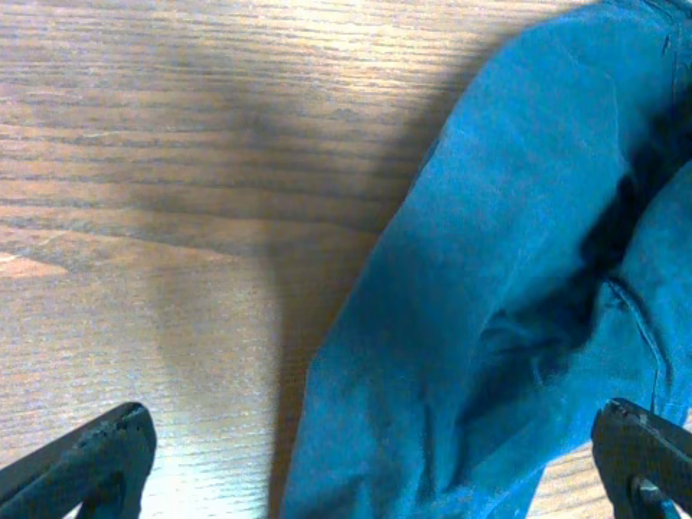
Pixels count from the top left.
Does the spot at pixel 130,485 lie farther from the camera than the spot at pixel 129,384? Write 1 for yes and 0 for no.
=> 0
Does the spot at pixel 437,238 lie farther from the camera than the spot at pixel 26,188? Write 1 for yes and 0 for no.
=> 0
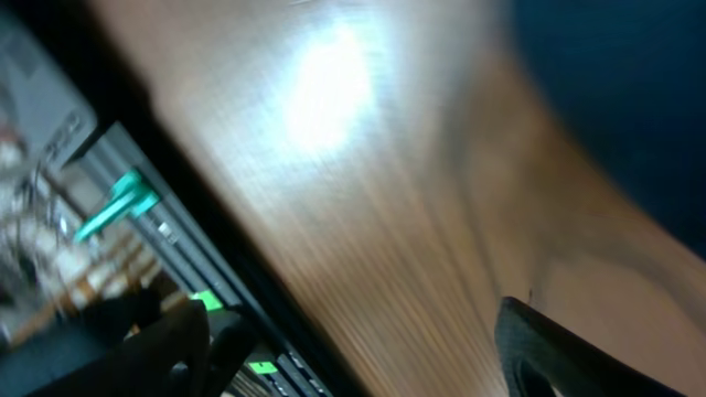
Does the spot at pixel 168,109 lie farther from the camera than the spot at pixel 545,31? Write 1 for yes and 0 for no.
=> 1
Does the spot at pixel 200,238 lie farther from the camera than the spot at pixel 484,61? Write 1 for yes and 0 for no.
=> 1
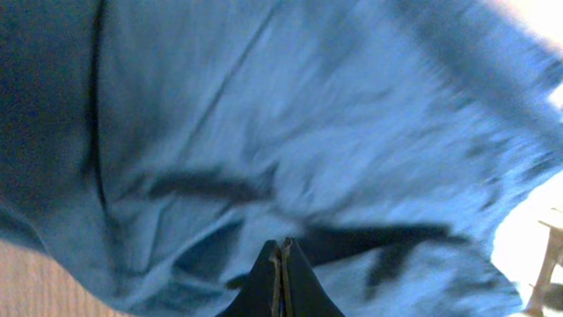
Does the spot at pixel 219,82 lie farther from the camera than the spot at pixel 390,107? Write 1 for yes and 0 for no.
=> 0
